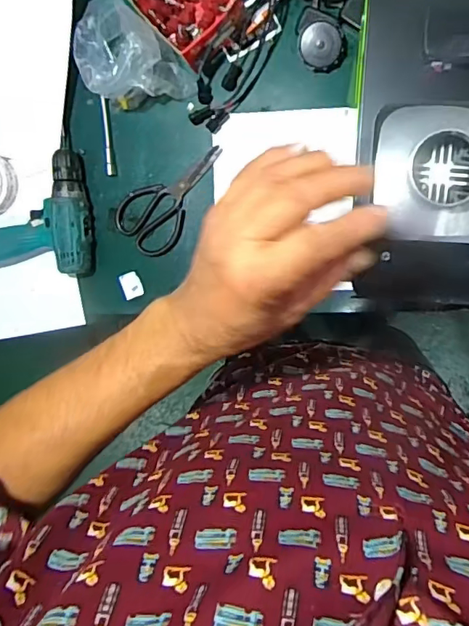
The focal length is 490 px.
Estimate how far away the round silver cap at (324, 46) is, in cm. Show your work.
Edges: (321, 20), (321, 72)
True size ≈ 7.4 cm
Apparent size = 72 − 20 = 52 px
Distance from the camera = focal length × true size / apparent size = 490 × 7.4 / 52 = 69.7 cm
